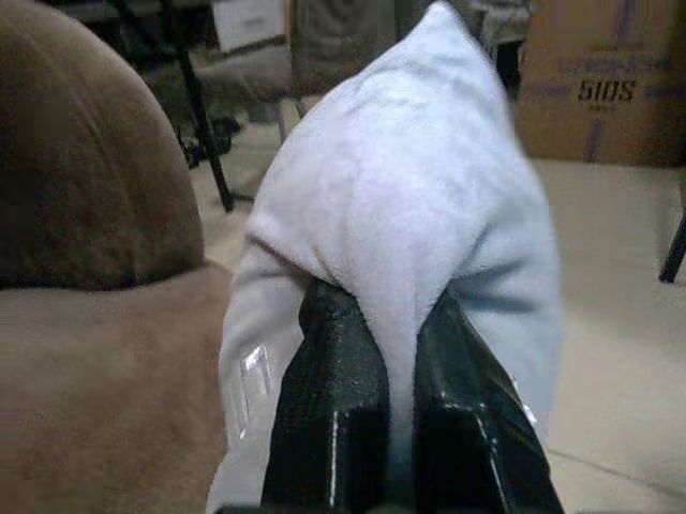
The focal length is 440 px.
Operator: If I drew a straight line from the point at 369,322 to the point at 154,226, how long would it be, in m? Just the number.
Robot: 0.409
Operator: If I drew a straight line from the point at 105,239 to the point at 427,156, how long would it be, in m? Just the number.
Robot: 0.401
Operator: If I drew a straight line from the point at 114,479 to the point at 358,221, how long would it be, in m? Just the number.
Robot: 0.267
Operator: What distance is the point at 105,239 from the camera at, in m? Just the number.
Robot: 0.413
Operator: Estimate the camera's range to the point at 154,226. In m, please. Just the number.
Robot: 0.426
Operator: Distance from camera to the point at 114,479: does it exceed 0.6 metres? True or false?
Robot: False
